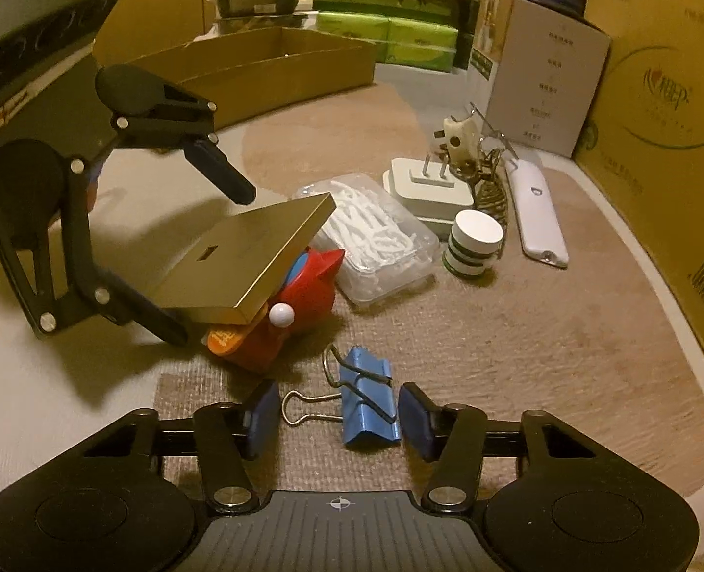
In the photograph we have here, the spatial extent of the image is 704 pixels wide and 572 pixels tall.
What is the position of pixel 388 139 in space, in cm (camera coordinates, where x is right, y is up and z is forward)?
(3.7, 14.7, 34.7)

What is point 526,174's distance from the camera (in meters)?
0.299

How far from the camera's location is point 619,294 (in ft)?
0.747

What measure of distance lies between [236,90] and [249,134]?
0.055 meters

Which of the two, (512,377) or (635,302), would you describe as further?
(635,302)

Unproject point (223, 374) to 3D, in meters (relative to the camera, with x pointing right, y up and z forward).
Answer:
(-0.060, -0.041, 0.162)

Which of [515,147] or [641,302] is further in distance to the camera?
[515,147]

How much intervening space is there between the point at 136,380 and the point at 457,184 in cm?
23.4

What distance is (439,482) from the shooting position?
6.1cm

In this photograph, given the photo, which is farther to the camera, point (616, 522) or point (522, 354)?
point (522, 354)

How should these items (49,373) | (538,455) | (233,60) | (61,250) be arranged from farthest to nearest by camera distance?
1. (233,60)
2. (61,250)
3. (49,373)
4. (538,455)

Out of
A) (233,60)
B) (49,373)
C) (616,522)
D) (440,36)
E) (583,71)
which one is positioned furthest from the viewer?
(440,36)

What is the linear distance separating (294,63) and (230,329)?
35.2 centimetres

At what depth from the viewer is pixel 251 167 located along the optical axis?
11.36 inches

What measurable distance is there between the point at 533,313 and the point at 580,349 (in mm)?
38

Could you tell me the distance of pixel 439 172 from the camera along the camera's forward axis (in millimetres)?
250

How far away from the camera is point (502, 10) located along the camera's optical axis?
295mm

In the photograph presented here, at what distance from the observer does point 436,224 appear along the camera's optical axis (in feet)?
0.776

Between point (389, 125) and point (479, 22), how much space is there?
0.220 meters

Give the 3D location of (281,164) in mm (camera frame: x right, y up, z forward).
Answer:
(-59, 103, 294)

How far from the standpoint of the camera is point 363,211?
0.217 meters

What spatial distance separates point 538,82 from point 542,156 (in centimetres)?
9.1

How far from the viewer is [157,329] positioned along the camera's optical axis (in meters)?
0.152
